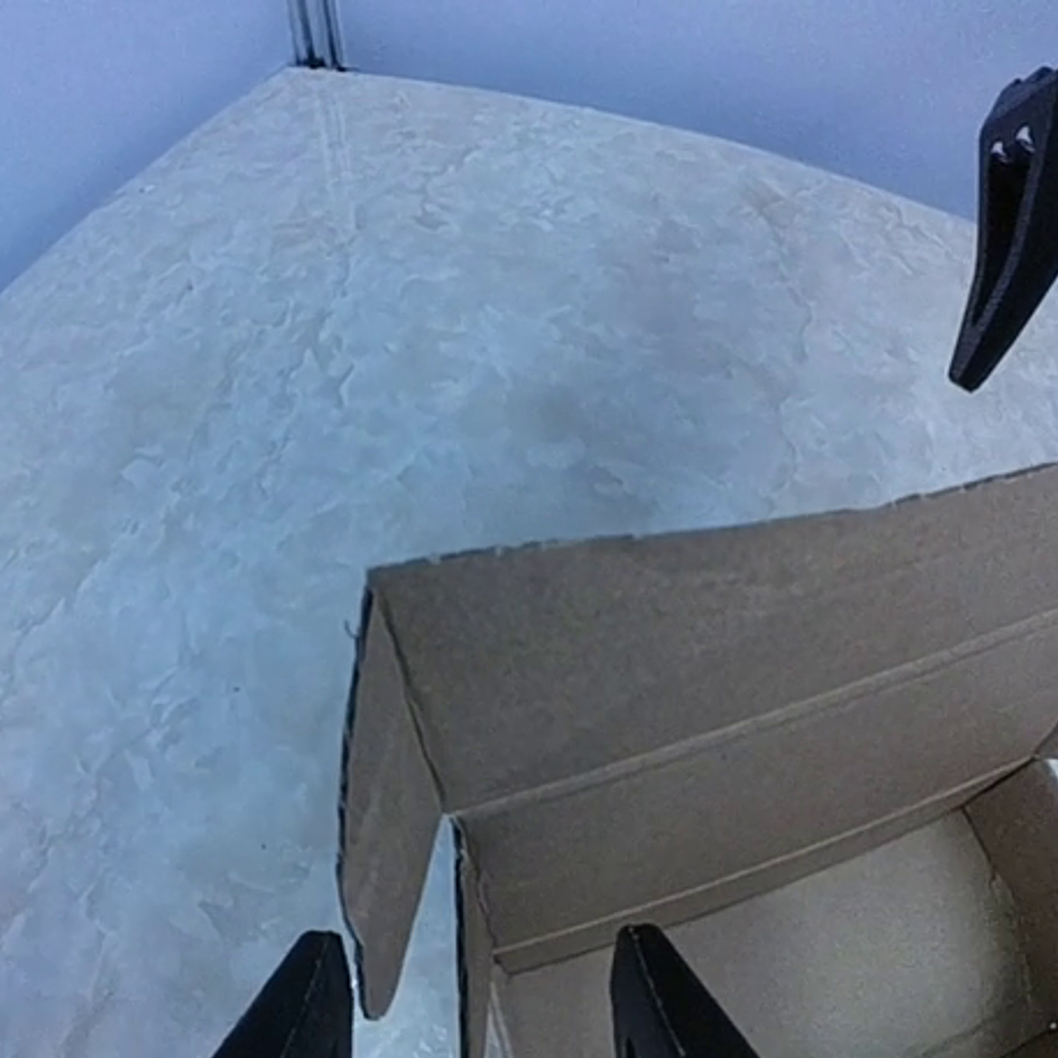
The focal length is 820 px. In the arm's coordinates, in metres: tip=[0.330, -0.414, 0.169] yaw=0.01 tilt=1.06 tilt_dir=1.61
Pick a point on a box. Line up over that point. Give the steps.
Box: at (767, 741)
Where the gripper would land: (505, 1014)
Offset right in the image ≈ 0.053 m
Offset up in the image ≈ 0.040 m
Image right, in the arm's axes = (cos(yaw), sin(yaw)) = (cos(0.01), sin(0.01)) = (1.000, 0.010)
Image up, in the arm's axes = (-sin(yaw), cos(yaw)) = (-0.010, 1.000)
Move = offset right · image right + offset up · image up = 0.053 · (1.000, 0.010) + 0.040 · (-0.010, 1.000) = (0.053, 0.041) m
New position = tip + move = (0.330, -0.414) + (0.053, 0.041) = (0.383, -0.373) m
Length of the move = √(0.053² + 0.041²) = 0.067 m
Already lined up (within 0.02 m)? 0.067 ≥ 0.02, so no
